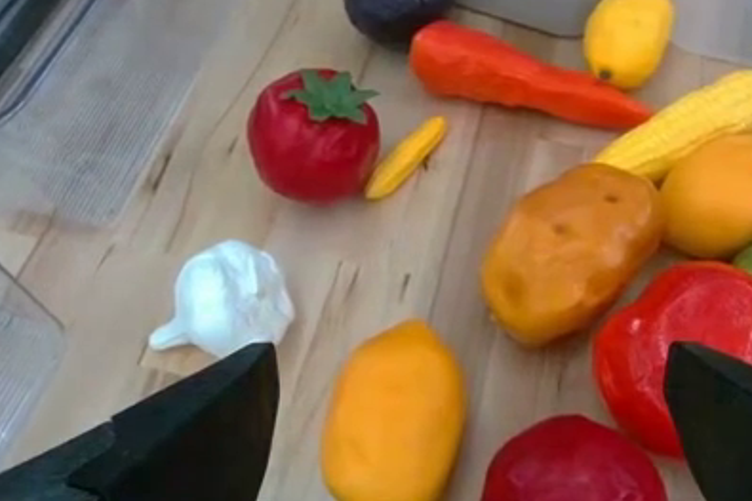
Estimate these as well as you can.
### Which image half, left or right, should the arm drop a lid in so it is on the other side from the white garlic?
Right

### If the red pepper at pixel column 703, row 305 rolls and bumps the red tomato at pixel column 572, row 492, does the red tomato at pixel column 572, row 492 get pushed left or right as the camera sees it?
Left

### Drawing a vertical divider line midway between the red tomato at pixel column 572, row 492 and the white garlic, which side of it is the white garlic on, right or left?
Left

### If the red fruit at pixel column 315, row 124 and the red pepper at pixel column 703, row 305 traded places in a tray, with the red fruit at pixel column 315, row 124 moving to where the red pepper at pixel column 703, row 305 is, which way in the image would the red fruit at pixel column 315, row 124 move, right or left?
Right

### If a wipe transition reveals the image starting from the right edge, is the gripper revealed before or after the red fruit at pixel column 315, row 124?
Before

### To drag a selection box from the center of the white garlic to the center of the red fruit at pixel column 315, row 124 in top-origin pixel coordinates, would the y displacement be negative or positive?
Negative

